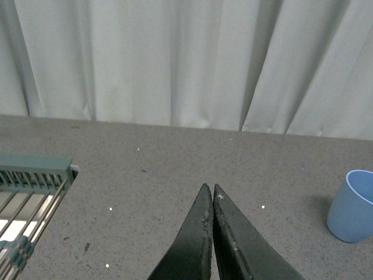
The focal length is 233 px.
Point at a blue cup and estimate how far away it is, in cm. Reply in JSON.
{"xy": [353, 205], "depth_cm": 33.8}
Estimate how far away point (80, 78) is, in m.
0.588
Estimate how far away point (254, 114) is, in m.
0.620
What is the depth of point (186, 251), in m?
0.062
